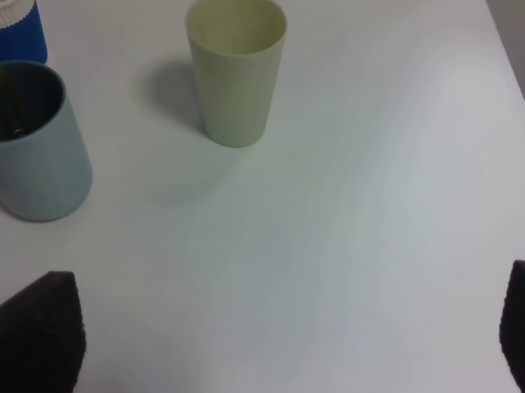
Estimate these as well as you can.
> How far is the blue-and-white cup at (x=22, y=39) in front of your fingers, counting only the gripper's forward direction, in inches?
Around 13.6 inches
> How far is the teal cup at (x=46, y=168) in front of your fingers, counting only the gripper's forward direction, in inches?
Around 8.7 inches
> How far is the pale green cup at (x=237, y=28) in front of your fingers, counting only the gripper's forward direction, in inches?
Around 12.9 inches
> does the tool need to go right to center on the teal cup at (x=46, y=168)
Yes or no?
No
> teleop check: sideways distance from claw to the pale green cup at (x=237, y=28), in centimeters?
Left by 3.6 centimeters
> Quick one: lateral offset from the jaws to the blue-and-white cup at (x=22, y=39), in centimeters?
Left by 21.0 centimeters
